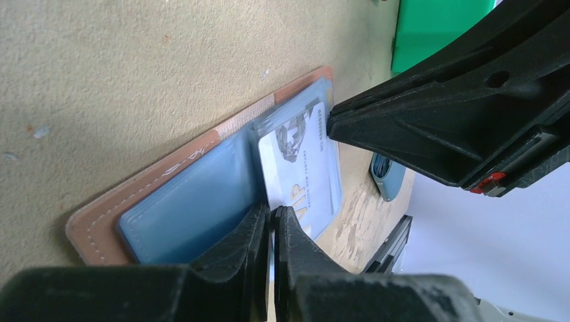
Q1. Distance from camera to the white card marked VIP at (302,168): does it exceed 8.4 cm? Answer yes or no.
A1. yes

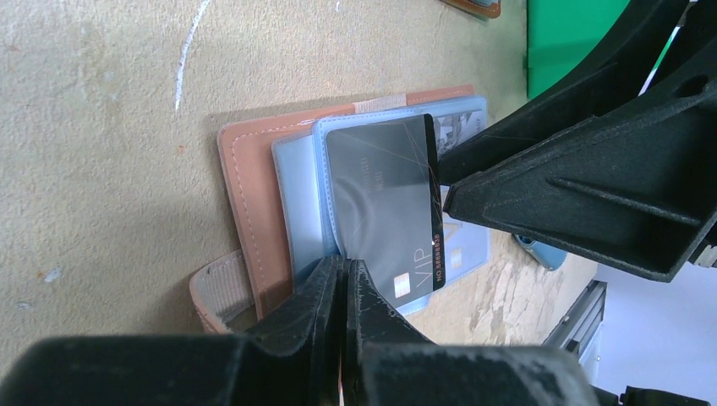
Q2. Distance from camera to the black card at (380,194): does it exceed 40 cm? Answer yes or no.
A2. no

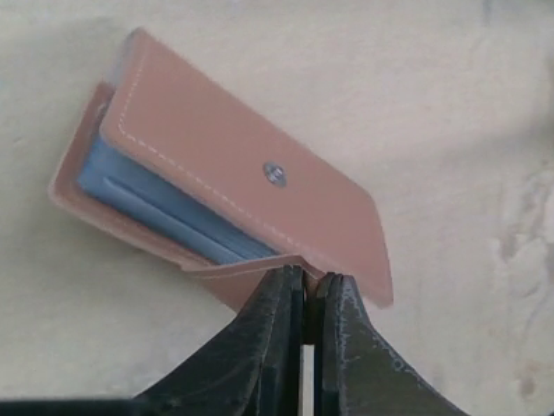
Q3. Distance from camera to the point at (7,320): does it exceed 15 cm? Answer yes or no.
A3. yes

